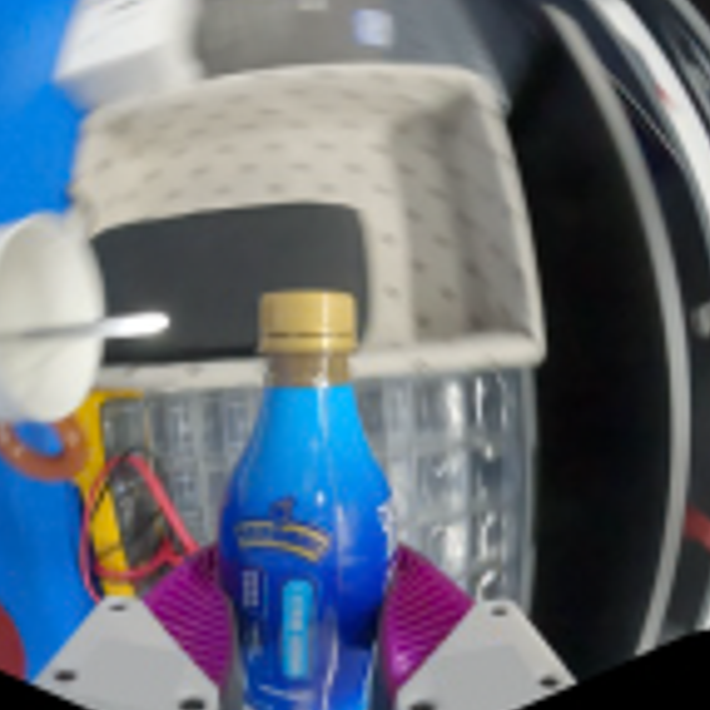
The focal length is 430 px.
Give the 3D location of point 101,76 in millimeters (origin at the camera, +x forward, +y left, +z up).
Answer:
(256, 201, 235)

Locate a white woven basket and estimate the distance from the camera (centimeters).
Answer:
(250, 146), 37.2 centimeters

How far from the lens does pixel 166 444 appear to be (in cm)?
35.8

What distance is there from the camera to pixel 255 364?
27.4 cm

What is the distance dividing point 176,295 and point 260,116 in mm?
196

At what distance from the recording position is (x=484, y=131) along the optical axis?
31.5 centimetres

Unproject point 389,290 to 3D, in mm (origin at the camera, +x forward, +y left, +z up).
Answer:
(365, -30, 55)

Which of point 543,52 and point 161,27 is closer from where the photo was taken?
point 161,27

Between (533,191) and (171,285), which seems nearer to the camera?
(171,285)

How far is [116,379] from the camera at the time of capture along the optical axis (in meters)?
0.269

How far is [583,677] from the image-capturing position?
0.972ft

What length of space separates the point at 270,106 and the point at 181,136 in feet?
0.303

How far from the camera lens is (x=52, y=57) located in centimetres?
21.6

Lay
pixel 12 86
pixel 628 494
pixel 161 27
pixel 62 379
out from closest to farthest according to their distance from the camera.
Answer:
pixel 62 379 < pixel 12 86 < pixel 161 27 < pixel 628 494

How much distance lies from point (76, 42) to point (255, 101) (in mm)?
180

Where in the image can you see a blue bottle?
(305,508)

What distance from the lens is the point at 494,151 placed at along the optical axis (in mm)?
308

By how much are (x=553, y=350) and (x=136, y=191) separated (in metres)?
0.473

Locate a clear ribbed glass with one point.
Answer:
(404,449)

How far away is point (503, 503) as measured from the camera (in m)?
0.369
